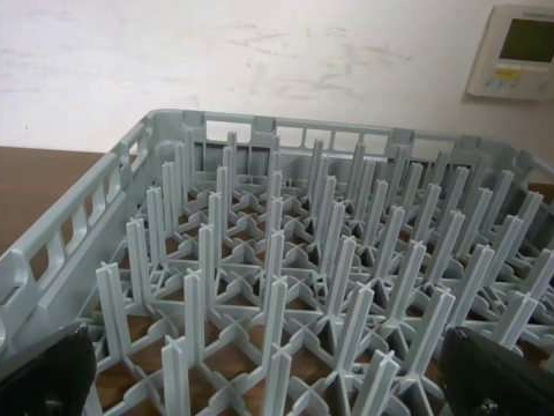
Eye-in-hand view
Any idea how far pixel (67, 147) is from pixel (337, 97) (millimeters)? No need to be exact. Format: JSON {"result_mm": 448}
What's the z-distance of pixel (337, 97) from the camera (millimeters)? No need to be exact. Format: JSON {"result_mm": 599}
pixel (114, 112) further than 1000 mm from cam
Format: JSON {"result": false}
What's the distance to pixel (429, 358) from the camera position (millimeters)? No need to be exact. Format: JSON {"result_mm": 275}
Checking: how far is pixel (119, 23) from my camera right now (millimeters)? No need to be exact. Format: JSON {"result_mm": 524}
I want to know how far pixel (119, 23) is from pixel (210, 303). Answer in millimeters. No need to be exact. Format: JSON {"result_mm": 436}
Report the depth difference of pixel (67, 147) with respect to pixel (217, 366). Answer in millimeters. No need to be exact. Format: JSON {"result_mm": 330}
